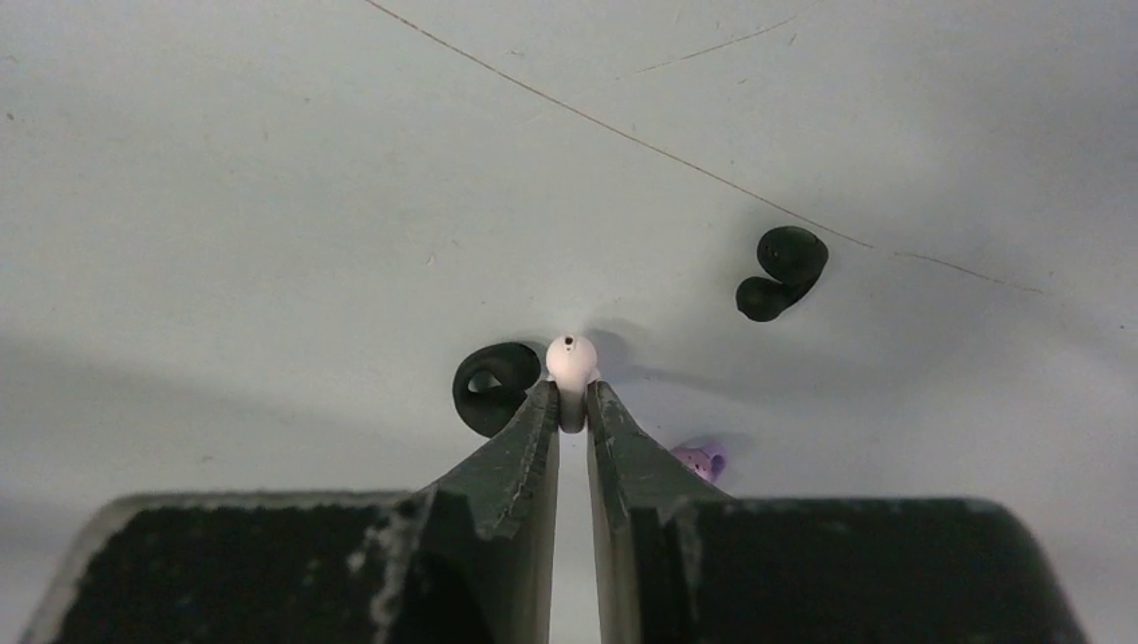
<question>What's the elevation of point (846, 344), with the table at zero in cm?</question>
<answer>Measured up from the table, point (846, 344) is at 0.0 centimeters.</answer>
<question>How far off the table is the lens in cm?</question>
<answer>The lens's height over the table is 12.6 centimeters.</answer>
